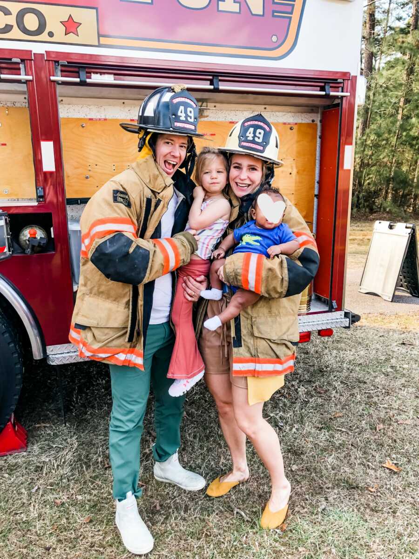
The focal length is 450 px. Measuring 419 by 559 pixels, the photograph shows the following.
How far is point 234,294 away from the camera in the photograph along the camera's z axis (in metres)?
2.14

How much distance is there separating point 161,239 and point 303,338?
1.75 meters

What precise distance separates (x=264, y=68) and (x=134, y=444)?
7.90ft

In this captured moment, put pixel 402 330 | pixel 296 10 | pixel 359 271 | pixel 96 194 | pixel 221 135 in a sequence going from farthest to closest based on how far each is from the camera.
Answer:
pixel 359 271 > pixel 402 330 > pixel 221 135 > pixel 296 10 > pixel 96 194

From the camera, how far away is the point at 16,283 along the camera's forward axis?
2.76 meters

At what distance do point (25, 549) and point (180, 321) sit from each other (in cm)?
137

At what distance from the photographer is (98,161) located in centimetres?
329

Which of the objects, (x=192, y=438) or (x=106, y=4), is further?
(x=192, y=438)

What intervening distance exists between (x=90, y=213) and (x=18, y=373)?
4.67 ft

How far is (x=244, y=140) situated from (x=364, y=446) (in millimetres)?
2208

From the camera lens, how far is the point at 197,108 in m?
2.11

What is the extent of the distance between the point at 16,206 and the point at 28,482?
165 cm

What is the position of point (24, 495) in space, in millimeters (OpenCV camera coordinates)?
(-1065, 1244, 2617)

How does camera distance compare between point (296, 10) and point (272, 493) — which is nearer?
point (272, 493)

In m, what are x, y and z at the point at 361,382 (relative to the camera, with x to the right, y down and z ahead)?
(1.33, 0.90, 3.98)

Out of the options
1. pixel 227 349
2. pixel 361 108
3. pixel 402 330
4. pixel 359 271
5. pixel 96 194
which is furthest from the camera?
pixel 361 108

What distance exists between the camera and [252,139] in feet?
6.89

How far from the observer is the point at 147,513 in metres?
2.48

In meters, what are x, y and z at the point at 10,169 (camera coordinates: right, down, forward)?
(-1.32, -0.73, 3.02)

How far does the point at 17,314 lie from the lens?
289 cm

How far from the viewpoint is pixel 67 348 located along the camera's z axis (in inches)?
115

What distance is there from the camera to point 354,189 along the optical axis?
15055 mm

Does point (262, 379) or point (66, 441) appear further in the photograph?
point (66, 441)
